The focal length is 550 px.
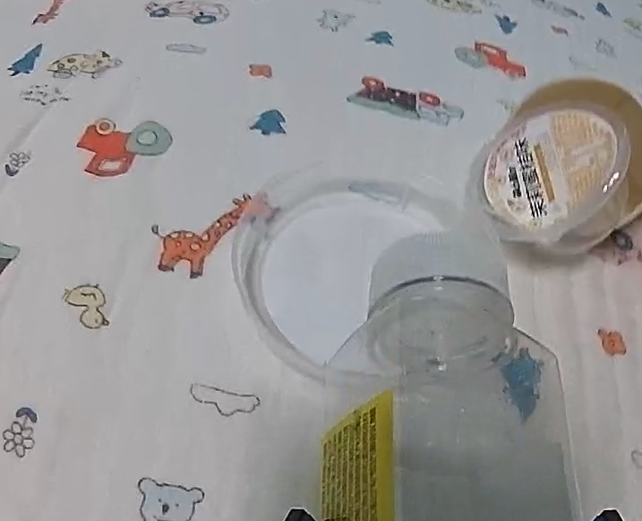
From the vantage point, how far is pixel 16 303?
17.8 cm

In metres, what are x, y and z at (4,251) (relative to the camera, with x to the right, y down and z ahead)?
(-0.125, -0.011, 0.192)

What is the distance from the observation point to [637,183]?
18.4 centimetres

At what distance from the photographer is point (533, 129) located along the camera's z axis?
208mm

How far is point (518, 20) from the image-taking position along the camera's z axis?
14.42 inches

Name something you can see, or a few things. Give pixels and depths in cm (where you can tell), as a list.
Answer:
- clear lid (345,275)
- tabletop (4,132)
- paper cup (604,167): 18.1 cm

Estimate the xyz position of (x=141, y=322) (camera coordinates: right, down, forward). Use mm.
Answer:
(-61, 18, 179)

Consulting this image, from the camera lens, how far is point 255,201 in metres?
0.216

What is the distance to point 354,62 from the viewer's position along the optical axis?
0.289m

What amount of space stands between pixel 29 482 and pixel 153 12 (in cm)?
27.2

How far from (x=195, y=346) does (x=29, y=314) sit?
0.064 m

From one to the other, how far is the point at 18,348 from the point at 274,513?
4.10 inches

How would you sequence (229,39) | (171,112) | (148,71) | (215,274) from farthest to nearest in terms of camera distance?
(229,39)
(148,71)
(171,112)
(215,274)

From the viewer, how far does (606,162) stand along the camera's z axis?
0.594 feet

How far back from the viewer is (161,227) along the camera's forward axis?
20.3 centimetres

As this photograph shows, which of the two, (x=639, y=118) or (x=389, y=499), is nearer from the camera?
(x=389, y=499)

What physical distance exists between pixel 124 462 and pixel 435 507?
0.321ft

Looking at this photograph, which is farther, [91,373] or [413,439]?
[91,373]
